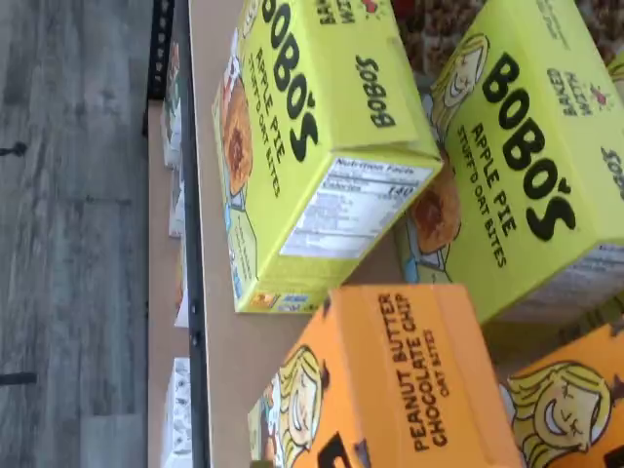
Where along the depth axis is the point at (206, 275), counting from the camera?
roughly 340 mm
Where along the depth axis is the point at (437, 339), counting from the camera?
roughly 178 mm
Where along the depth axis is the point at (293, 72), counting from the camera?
roughly 246 mm
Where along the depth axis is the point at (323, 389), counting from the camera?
roughly 186 mm
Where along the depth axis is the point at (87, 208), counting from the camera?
roughly 1169 mm
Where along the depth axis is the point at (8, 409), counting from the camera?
roughly 947 mm
